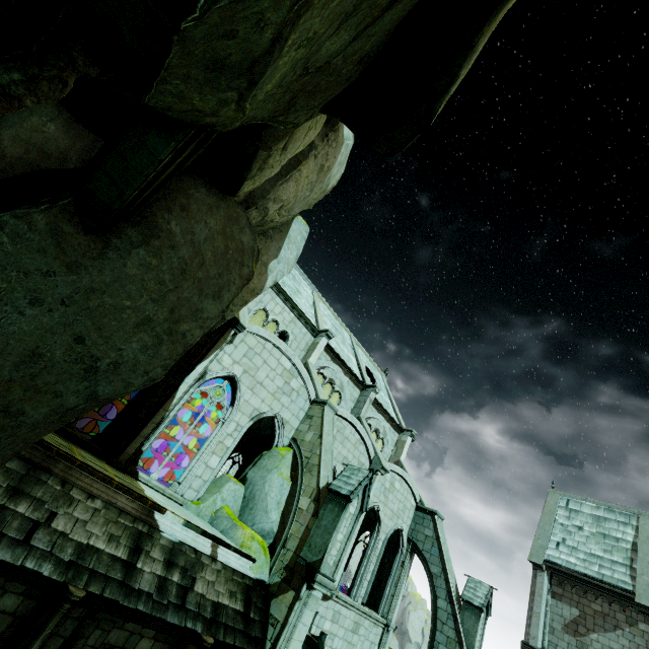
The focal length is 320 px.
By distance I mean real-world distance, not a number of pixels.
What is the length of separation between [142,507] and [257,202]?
27.7 ft

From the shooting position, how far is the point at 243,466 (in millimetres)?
30531

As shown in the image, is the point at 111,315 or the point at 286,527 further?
the point at 286,527

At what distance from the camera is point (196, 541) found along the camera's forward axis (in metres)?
9.28

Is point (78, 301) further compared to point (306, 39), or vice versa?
point (78, 301)

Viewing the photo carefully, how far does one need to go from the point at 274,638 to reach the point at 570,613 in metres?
18.6

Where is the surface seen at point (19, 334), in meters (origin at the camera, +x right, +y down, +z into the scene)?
(-3.96, 0.13, 4.21)

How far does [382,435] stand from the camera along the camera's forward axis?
25000 mm

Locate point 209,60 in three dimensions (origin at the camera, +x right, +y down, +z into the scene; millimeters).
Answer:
(-817, -1876, 2305)

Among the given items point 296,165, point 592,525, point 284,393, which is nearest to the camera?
point 296,165

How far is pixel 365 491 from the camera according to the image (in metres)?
11.4

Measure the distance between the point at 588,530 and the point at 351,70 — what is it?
28327 millimetres

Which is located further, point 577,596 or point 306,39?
point 577,596

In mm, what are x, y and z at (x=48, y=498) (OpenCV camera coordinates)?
(-5971, 3758, 7012)

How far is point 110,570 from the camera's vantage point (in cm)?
722

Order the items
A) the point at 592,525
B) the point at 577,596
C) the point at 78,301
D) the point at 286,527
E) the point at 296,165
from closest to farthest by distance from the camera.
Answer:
1. the point at 78,301
2. the point at 296,165
3. the point at 286,527
4. the point at 577,596
5. the point at 592,525

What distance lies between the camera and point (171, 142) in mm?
3471

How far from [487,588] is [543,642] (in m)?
4.95

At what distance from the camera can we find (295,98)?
3.73 meters

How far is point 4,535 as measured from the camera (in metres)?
6.14

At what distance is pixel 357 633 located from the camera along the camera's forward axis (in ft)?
54.3

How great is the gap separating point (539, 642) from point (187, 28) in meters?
27.6

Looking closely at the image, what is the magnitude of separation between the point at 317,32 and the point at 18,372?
17.8ft
